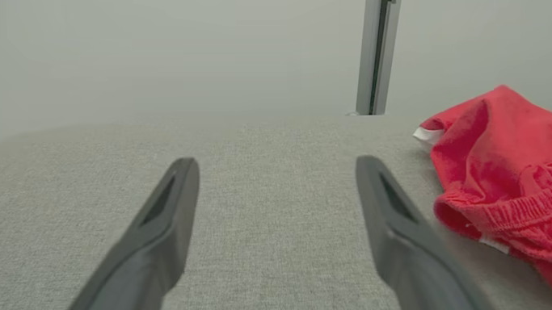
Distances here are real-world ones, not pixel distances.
Between point (12, 167) and point (10, 105), what's the distance? Tell me briefly.
Best guess: 506 mm.
I'm trying to figure out if point (95, 48) or point (490, 203) is closer to the camera. Which? Tell me briefly.
I'd say point (490, 203).
How much distance lies between point (95, 48) and point (372, 175), point to point? Tell me briefly.
813 mm or so.
Distance to point (10, 105) exceeds distance to point (276, 229) by how much? Tell me briefly.
Something like 527 mm.
Compute the norm of the vector from point (490, 203) to point (276, 229). Tell me briefly.
Around 151 mm.
What depth would a depth sensor at the camera report for point (372, 175)? Tell me briefly.
96 mm from the camera.
What's the depth of point (12, 167) in this frame? Tell me briefly.
Maybe 426 mm.
